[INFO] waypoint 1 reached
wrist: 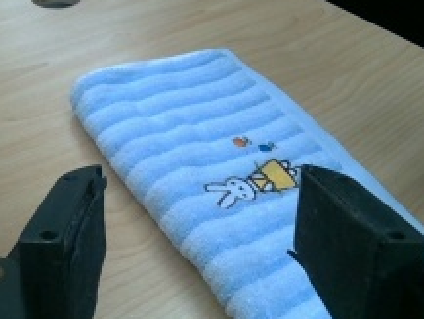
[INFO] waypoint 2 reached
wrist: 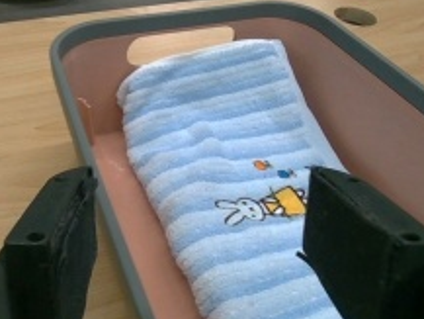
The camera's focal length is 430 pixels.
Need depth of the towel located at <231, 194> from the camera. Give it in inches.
10.4 inches.
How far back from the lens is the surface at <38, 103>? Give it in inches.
13.4 inches.
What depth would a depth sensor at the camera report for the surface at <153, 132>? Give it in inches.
11.3 inches.
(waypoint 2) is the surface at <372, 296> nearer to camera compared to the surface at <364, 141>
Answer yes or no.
Yes.
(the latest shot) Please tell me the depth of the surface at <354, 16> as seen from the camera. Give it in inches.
21.0 inches.
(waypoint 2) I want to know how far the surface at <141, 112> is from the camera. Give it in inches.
11.5 inches.
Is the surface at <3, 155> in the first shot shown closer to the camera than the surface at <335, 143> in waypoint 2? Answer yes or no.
Yes.
